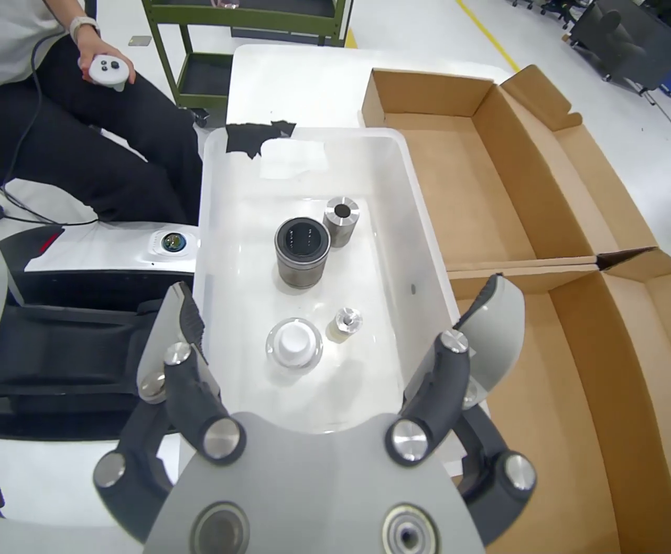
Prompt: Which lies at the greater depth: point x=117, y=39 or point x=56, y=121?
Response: Point x=117, y=39.

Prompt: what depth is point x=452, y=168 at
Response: ~37.7 centimetres.

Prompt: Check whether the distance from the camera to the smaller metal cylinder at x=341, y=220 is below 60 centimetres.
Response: Yes.

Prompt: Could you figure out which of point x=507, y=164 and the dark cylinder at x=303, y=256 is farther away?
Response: Point x=507, y=164.

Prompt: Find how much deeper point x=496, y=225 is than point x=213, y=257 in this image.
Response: ~13.9 centimetres.

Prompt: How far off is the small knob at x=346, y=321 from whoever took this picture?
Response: ~22.7 centimetres.

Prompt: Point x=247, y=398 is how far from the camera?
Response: ~23.6 centimetres.

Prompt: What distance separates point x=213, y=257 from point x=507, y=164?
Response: ~42.8 centimetres.

